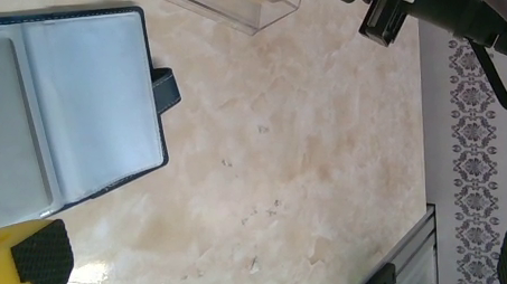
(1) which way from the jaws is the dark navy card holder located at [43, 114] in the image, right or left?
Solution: left
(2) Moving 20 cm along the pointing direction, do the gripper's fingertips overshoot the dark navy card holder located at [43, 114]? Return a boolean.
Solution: true
